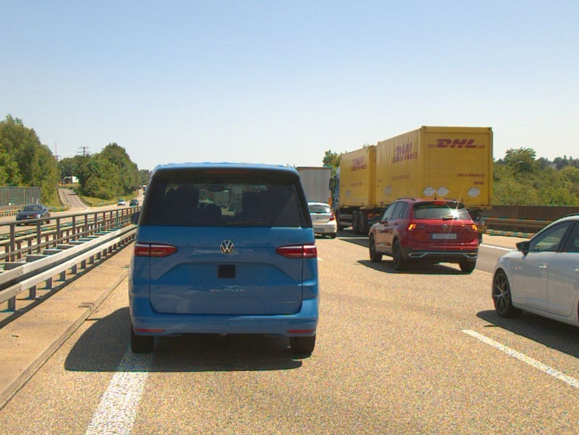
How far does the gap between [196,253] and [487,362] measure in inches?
119

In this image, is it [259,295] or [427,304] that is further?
[427,304]

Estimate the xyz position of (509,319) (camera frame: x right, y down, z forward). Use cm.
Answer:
(297, 131, 1140)

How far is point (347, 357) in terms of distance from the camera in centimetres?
823

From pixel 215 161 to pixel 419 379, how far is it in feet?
9.31

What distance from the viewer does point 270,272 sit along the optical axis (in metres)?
7.78

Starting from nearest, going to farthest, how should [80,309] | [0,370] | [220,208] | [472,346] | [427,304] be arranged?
[0,370] < [220,208] < [472,346] < [80,309] < [427,304]

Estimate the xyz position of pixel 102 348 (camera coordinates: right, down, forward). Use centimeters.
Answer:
(-192, 128, 832)

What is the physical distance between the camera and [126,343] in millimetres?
8876

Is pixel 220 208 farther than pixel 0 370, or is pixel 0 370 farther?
pixel 220 208

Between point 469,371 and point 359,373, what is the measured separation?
106cm

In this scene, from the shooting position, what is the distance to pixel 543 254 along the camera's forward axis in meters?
10.6

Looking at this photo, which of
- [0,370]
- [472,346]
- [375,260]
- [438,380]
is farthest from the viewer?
[375,260]

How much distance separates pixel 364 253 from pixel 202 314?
1779 centimetres

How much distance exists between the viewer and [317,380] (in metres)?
7.21

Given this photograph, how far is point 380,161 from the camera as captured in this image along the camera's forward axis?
35.5 m

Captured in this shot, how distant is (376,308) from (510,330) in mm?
2261

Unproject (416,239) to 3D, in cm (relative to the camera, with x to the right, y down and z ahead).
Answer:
(282, 48, 1869)

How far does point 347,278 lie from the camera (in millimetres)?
16742

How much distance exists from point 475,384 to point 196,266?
2659 mm

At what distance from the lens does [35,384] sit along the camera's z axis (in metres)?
6.64

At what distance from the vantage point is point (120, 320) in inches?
409
